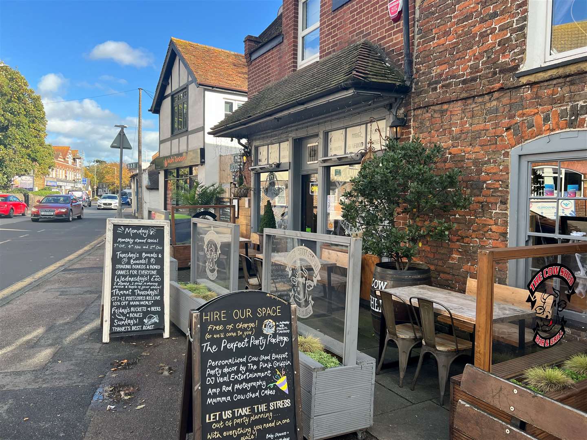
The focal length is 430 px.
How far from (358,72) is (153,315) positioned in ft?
14.0

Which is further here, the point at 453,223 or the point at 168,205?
the point at 168,205

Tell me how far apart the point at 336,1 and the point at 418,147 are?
14.1ft

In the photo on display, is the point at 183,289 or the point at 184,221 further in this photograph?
the point at 184,221

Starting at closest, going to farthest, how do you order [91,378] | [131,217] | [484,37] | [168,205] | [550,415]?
[550,415], [91,378], [484,37], [168,205], [131,217]

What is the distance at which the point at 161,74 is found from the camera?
19141 millimetres

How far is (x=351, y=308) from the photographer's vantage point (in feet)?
10.3

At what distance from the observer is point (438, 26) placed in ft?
19.1

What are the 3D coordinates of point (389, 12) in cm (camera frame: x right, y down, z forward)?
(150, -326, 675)

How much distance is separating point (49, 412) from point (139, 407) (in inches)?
27.3

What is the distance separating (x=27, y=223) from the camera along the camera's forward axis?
73.9ft

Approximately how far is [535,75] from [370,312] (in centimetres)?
349

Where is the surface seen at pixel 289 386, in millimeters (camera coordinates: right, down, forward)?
(-27, 1062, 2752)

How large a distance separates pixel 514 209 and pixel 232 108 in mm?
13813

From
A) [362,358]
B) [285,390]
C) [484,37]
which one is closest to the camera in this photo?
[285,390]

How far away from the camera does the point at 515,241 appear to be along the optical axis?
481 centimetres

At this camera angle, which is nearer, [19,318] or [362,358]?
[362,358]

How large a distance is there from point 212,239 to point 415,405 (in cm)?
308

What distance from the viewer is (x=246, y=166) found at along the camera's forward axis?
11.5 metres

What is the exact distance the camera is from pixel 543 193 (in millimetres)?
4602

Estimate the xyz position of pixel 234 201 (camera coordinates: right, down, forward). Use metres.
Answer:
(-1.70, -0.53, 12.33)

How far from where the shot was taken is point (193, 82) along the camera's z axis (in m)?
16.8

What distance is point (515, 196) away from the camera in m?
4.80
